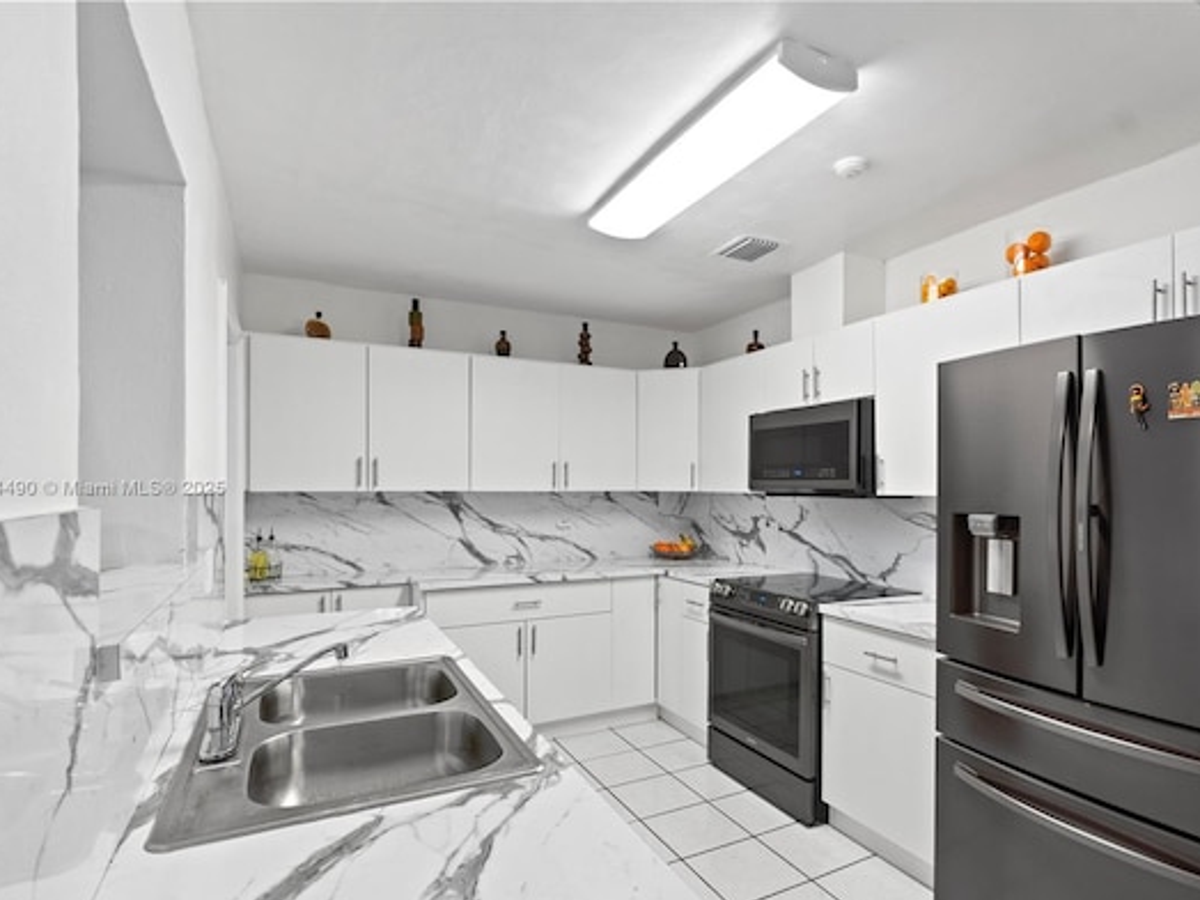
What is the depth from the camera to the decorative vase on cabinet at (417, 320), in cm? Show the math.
Opposite edges: (416, 297), (416, 348)
Physical size parallel to the image plane ≈ 28.6 cm
Apparent size = 348 − 297 = 51 px
Focal length ≈ 710 px
Distance = focal length × physical size / apparent size = 710 × 28.6 / 51 = 398.2 cm
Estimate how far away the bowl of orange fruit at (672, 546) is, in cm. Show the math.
Opposite edges: (650, 548), (702, 548)
Physical size parallel to the image plane ≈ 34.1 cm
Apparent size = 702 − 650 = 52 px
Distance = focal length × physical size / apparent size = 710 × 34.1 / 52 = 465.6 cm
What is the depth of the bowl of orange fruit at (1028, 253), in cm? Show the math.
Opposite edges: (1004, 258), (1052, 242)
Physical size parallel to the image plane ≈ 18.1 cm
Apparent size = √((1052 − 1004)² + (258 − 242)²) = 51 px
Distance = focal length × physical size / apparent size = 710 × 18.1 / 51 = 252.0 cm
